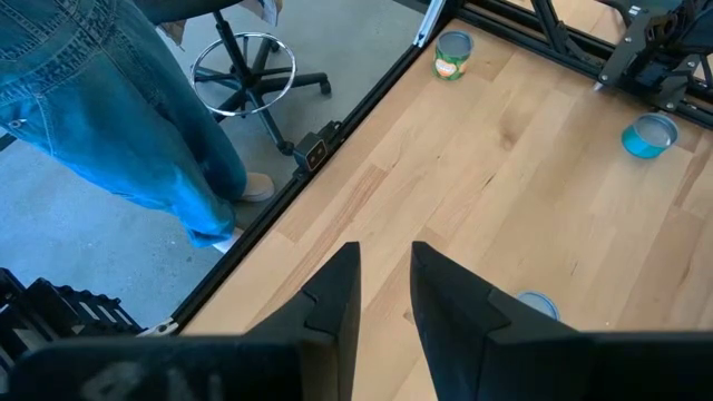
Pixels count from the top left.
Operator: If this photo were rotated 90 degrees clockwise, would the blue can at (650,135) end up below or above the low yellow-green can at (453,43)?
Robot: Below.
Operator: After mirroring the image left-to-right, would the blue can at (650,135) sit to the right or left of the low yellow-green can at (453,43)?
Robot: Left.
